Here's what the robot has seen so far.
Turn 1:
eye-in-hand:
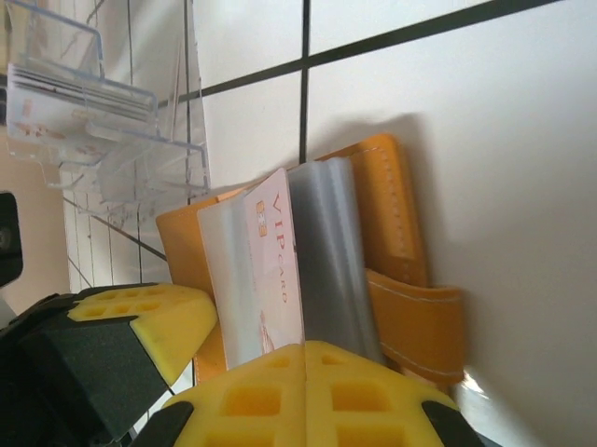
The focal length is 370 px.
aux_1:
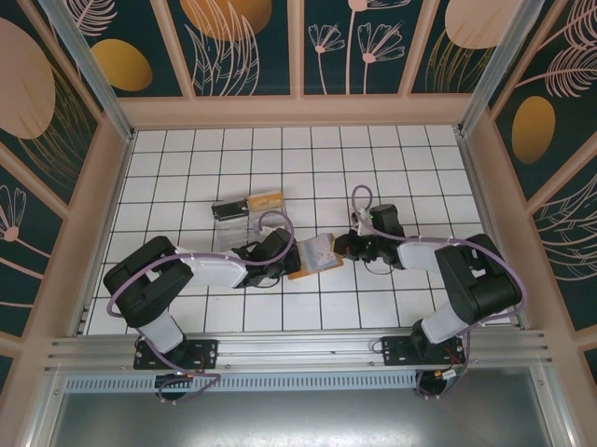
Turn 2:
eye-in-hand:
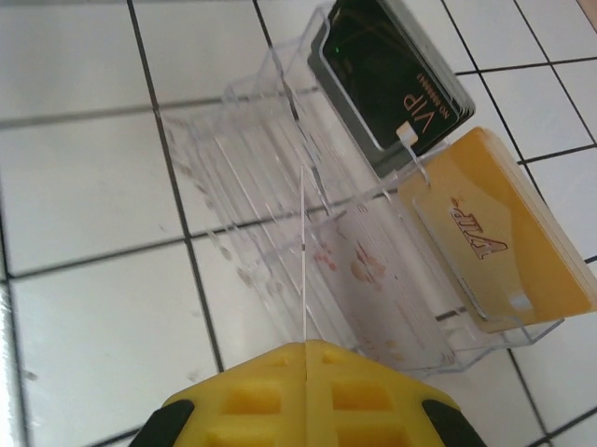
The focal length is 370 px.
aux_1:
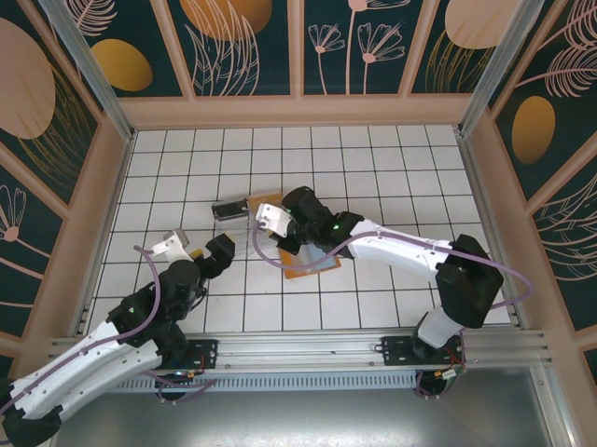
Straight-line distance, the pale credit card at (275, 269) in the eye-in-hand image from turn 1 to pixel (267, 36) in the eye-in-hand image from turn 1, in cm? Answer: approx. 9.2 centimetres
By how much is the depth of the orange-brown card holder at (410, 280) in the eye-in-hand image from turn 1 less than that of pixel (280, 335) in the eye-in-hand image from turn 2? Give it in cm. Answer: 13.6 centimetres
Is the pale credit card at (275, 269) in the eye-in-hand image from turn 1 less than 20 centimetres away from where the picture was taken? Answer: yes
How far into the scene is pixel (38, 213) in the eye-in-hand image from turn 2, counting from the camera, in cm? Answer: approx. 21.8 centimetres
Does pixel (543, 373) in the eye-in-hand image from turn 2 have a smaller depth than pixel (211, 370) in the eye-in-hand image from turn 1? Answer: no
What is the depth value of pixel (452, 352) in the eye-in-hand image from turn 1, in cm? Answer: approx. 8.7 centimetres
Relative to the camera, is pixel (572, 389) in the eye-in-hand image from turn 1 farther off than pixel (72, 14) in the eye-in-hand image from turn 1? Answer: no
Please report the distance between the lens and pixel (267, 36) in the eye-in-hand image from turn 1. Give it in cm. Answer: approx. 13.9 centimetres
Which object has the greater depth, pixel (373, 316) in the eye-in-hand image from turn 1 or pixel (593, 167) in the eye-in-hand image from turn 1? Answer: pixel (373, 316) in the eye-in-hand image from turn 1
